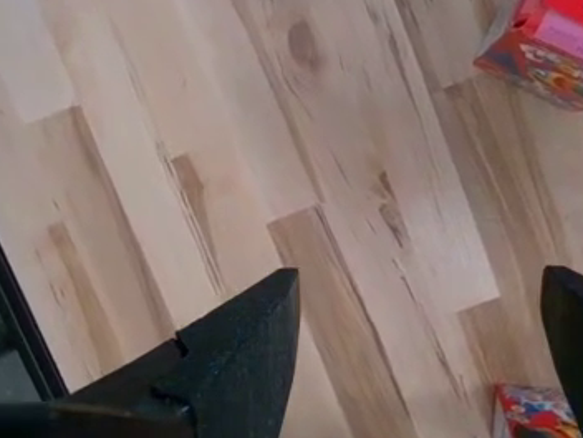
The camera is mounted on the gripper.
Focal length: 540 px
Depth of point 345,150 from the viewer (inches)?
About 13.9in.
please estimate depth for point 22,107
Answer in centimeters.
About 39.2cm.
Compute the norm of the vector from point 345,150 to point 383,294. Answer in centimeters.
About 10.2cm.
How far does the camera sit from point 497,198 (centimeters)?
About 33.9cm.
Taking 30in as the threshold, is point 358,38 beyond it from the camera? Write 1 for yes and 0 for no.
0
